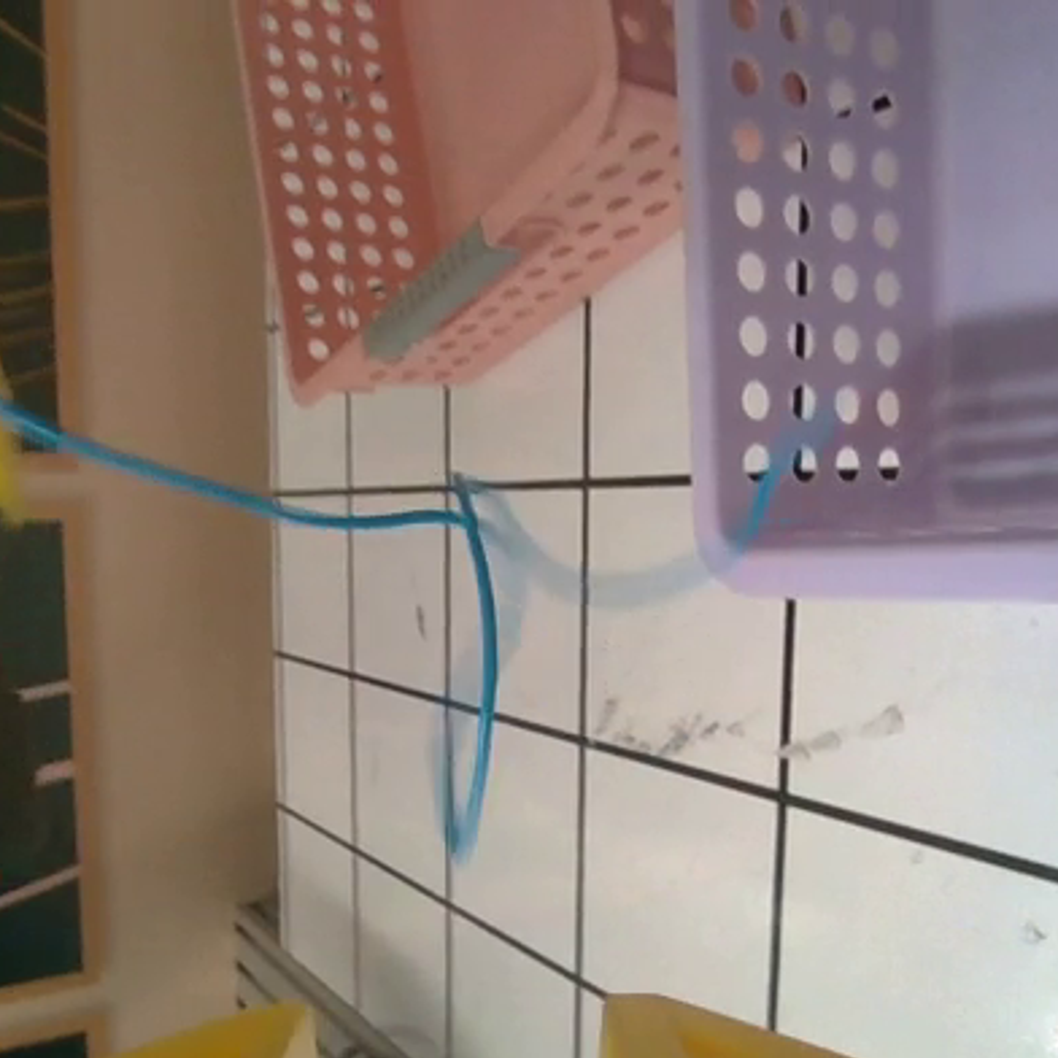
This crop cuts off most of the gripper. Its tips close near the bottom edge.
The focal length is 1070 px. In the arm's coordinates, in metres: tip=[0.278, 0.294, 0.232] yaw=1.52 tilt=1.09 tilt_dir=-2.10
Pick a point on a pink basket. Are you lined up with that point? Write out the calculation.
Pink basket: at (468, 160)
Where the gripper would land, going straight down: right of the image
Gap right in the image: about -0.308 m
Gap up in the image: about 0.231 m
Image right, in the arm's axes = (cos(yaw), sin(yaw)) = (cos(1.52), sin(1.52)) = (0.051, 0.999)
Image up, in the arm's axes = (-sin(yaw), cos(yaw)) = (-0.999, 0.051)
Move = gap right * image right + gap up * image up = -0.308 * (0.051, 0.999) + 0.231 * (-0.999, 0.051) = (-0.246, -0.296) m
Goal = tip + move = (0.278, 0.294) + (-0.246, -0.296) = (0.032, -0.002) m
Distance to move = sqrt((-0.246)^2 + (-0.296)^2) = 0.385 m
Lined up (within 0.02 m)? 0.385 >= 0.02, so no
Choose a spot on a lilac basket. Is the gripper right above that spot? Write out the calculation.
Lilac basket: at (994, 228)
Where the gripper would land, going straight down: right of the image
Gap right in the image: about -0.081 m
Gap up in the image: about 0.131 m
Image right, in the arm's axes = (cos(yaw), sin(yaw)) = (cos(1.52), sin(1.52)) = (0.051, 0.999)
Image up, in the arm's axes = (-sin(yaw), cos(yaw)) = (-0.999, 0.051)
Move = gap right * image right + gap up * image up = -0.081 * (0.051, 0.999) + 0.131 * (-0.999, 0.051) = (-0.135, -0.074) m
Goal = tip + move = (0.278, 0.294) + (-0.135, -0.074) = (0.143, 0.220) m
Distance to move = sqrt((-0.135)^2 + (-0.074)^2) = 0.154 m
Lined up (within 0.02 m)? 0.154 >= 0.02, so no
